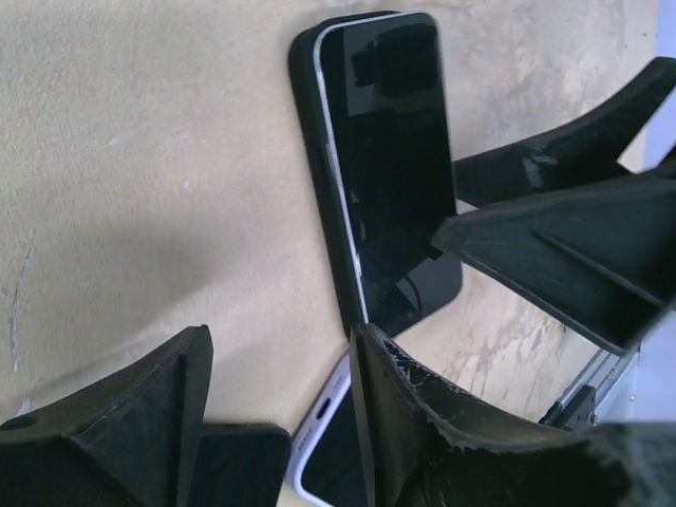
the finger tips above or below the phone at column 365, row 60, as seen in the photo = below
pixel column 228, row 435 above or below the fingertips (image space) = below
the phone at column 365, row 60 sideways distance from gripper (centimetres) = right 3.3
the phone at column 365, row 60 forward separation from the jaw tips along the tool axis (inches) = 4.2
